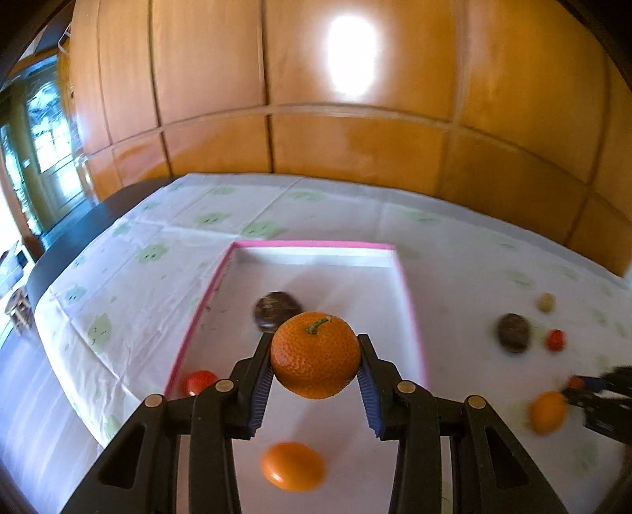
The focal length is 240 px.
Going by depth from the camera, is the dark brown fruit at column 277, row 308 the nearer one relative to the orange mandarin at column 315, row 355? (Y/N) N
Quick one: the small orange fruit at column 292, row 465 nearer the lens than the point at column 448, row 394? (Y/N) Y
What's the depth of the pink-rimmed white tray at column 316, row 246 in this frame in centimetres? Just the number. 27
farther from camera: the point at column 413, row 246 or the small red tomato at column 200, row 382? point at column 413, row 246
